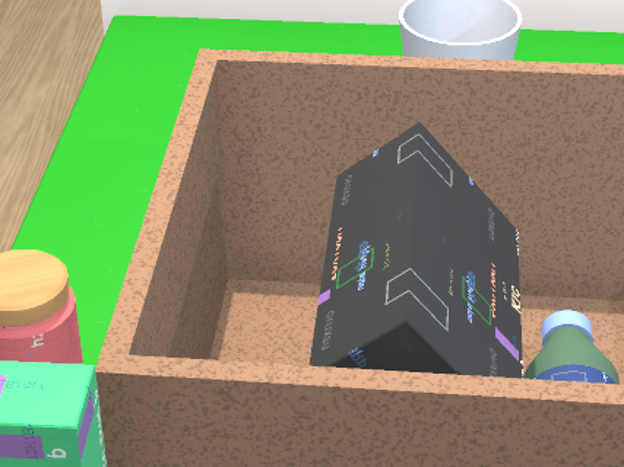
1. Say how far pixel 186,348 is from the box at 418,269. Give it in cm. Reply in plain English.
~17.5 cm
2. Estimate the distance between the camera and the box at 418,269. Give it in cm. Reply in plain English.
The depth is 70.2 cm.
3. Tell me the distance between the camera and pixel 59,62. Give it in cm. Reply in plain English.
Depth: 265.9 cm.
